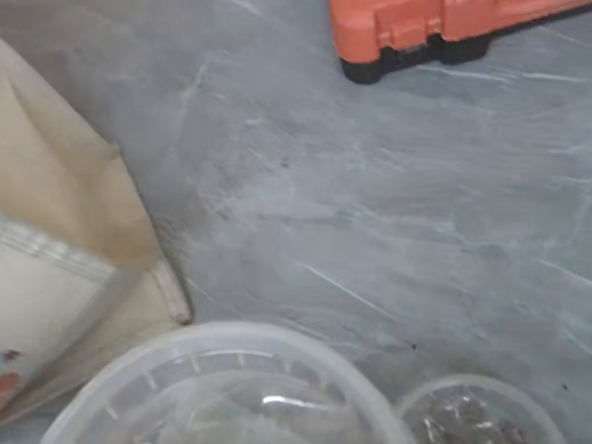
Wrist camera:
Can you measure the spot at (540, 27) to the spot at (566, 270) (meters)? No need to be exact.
About 0.16 m.
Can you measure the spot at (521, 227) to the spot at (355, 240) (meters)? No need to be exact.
About 0.09 m.
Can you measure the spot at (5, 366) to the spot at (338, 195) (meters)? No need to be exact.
About 0.21 m.
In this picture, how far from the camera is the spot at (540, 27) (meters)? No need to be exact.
About 0.42 m.
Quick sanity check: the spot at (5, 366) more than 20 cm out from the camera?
Yes.
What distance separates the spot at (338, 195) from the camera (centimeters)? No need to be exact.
About 38 cm.
